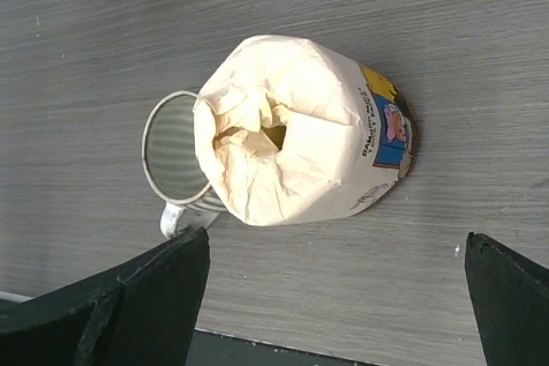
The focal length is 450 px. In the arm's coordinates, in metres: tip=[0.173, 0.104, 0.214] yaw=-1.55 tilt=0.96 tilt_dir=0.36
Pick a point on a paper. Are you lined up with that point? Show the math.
Paper: at (344, 152)
Spot straight below the gripper: (456, 216)
Gap right in the picture ≈ -0.038 m
Gap up in the picture ≈ 0.038 m
Picture right, in the arm's axes = (cos(yaw), sin(yaw)) = (cos(-1.55), sin(-1.55)) = (0.021, -1.000)
Picture up, in the arm's axes = (-sin(yaw), cos(yaw)) = (1.000, 0.021)
Move = gap right × picture right + gap up × picture up = -0.038 × (0.021, -1.000) + 0.038 × (1.000, 0.021) = (0.037, 0.039) m
Goal = tip + move = (0.173, 0.104) + (0.037, 0.039) = (0.210, 0.143) m
Length of the move = √(0.037² + 0.039²) = 0.054 m
Lined up (within 0.02 m)? 0.054 ≥ 0.02, so no
